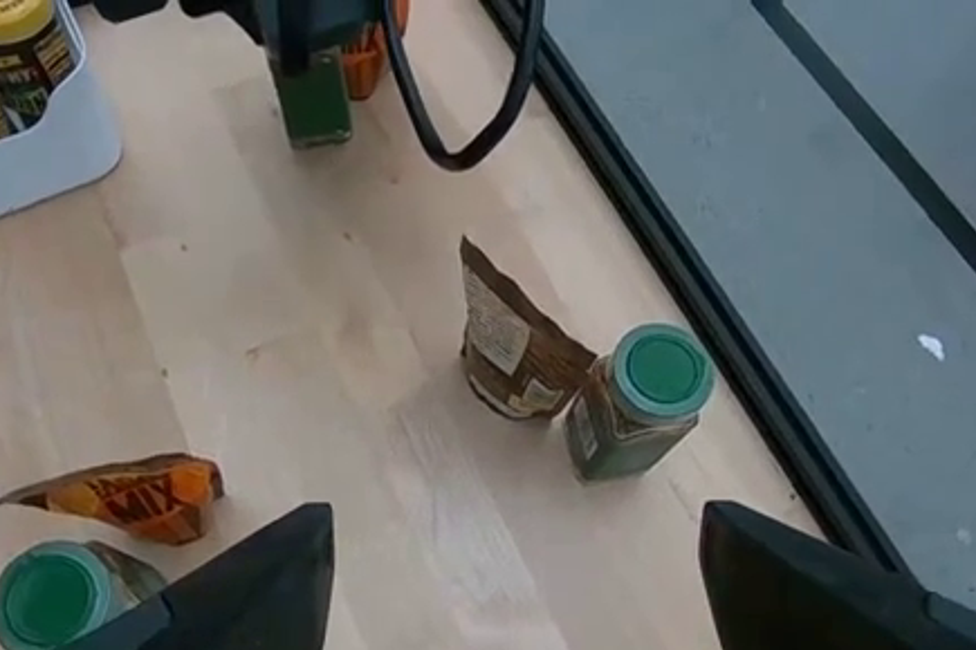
Prompt: If the green-lidded jar at [633, 413] is handed over to where the brown packet at [151, 496] sits, which way does it travel in the image, right or left?
Response: left

Prompt: To widen the gap between the brown packet at [151, 496] and the green-lidded jar at [633, 413] by moving only the green-lidded jar at [633, 413], should it be shoved left or right in the image?
Response: right

Prompt: The yellow-lidded spice jar at [34, 43] would fall on which page of a book spread, right or left, if the image is printed mirrored?
Response: right

